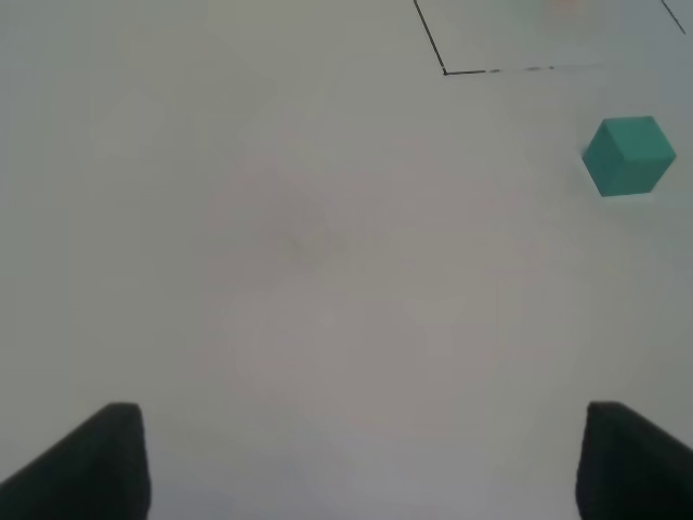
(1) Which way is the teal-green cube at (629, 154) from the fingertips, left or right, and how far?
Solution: Right: 18.9 cm
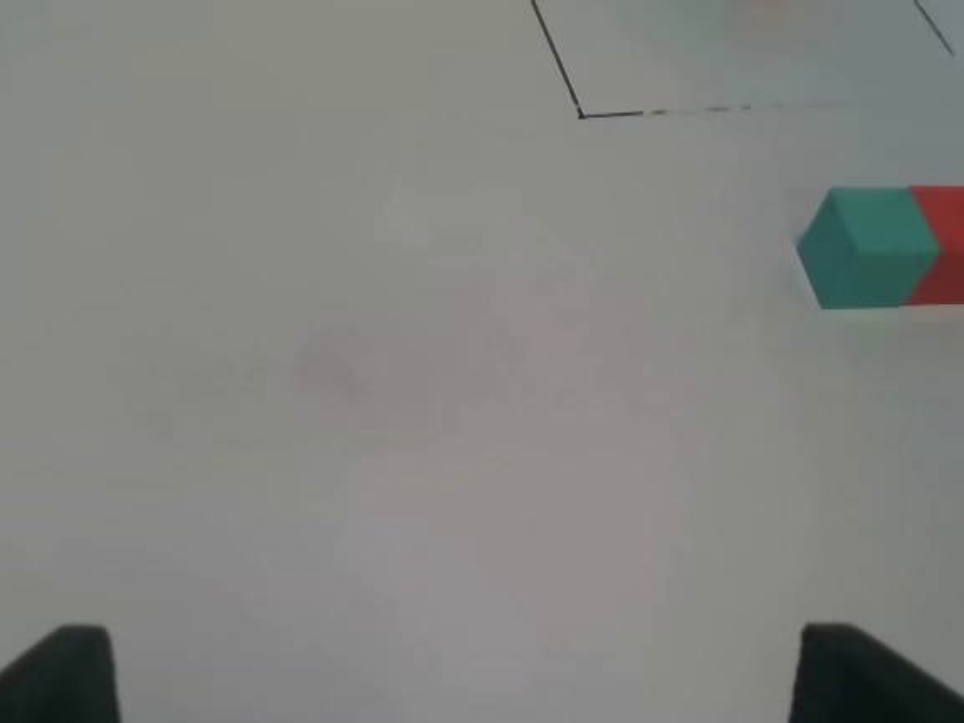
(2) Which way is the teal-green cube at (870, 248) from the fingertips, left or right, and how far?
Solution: Right: 19.0 cm
